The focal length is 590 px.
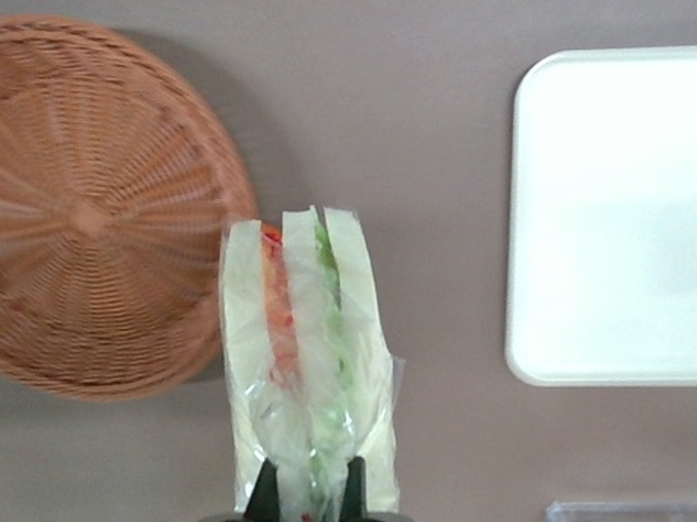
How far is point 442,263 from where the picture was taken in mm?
486

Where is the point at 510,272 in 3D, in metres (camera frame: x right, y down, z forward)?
(0.134, 0.010, 0.477)

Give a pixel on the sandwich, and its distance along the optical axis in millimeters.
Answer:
[307, 372], 156 millimeters

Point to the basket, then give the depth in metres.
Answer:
(64, 205), 0.498 metres

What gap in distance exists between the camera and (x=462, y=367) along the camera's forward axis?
1.677ft

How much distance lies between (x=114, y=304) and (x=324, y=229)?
0.378 meters

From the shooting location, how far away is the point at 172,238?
1.615ft

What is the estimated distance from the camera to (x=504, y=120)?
1.467ft

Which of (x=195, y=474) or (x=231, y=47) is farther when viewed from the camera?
(x=195, y=474)

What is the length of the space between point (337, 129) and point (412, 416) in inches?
10.30

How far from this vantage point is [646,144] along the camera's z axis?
0.436 m

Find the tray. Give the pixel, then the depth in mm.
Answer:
[687, 213], 446 mm

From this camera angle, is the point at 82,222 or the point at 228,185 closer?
the point at 228,185

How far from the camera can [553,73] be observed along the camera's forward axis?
43.0 centimetres

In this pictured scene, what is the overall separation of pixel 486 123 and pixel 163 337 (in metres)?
0.320

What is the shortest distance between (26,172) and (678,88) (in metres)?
0.510

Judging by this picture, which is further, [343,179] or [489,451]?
[489,451]

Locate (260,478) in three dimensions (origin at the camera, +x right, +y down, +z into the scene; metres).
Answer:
(-0.021, 0.052, 0.139)

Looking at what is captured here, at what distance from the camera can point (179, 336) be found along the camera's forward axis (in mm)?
501

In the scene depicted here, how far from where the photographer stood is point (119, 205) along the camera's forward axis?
1.607ft
